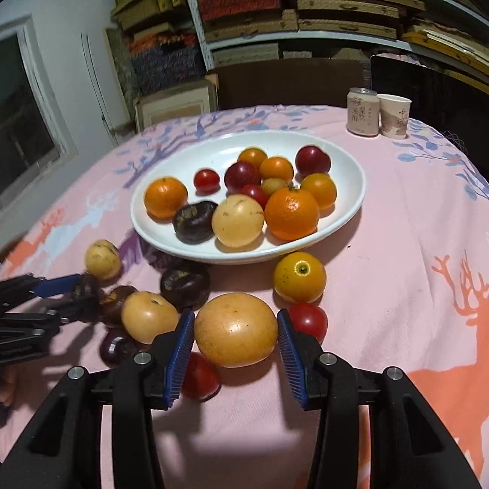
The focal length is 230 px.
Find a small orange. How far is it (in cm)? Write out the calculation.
Location: (164, 196)
Endpoints: (148, 213), (180, 181)
Apparent size = √((180 − 148)² + (213 − 181)²) = 45 px
Physical size ≈ 4.6 cm
Depth = focal length × physical size / apparent size = 230 × 4.6 / 45 = 23.5 cm
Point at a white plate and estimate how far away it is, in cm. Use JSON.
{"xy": [217, 153], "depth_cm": 32.3}
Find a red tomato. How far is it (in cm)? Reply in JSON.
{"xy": [309, 319], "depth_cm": 12.6}
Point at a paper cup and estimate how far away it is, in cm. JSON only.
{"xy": [395, 107], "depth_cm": 28.2}
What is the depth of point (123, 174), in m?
0.400
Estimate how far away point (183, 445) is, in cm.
10.5
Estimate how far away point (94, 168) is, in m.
0.469
